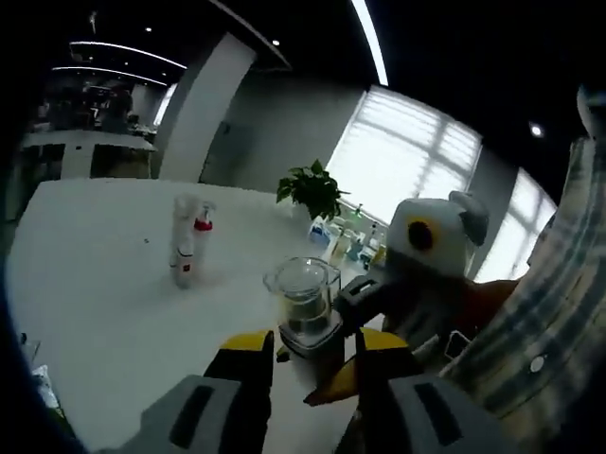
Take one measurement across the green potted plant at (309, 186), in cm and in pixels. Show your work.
Real size ~ 31.0 cm
Endpoints: (289, 176), (337, 201)
Apparent size = sqrt((337 - 289)**2 + (201 - 176)**2) = 54 px
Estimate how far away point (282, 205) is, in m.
1.443
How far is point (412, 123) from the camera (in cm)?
202.6
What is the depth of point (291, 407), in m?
0.222
